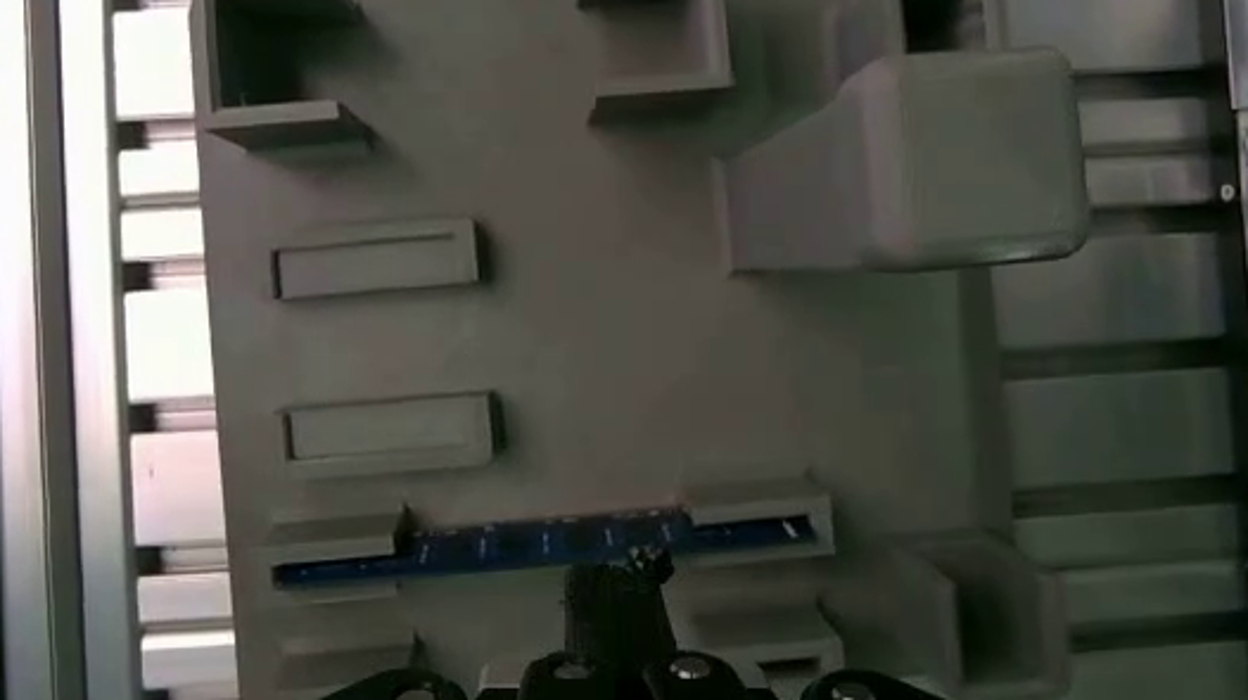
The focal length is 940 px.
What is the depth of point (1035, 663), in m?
0.224
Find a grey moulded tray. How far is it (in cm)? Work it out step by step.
Pixel: (513, 342)
Endpoints: (211, 338), (991, 310)
Span in the image = √((991 - 211)² + (338 - 310)²) = 781 px
Physical span ≈ 21.8 cm
Distance = focal length × physical span / span in the image = 940 × 21.8 / 781 = 26.2 cm
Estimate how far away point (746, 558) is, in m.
0.234
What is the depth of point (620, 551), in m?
0.231
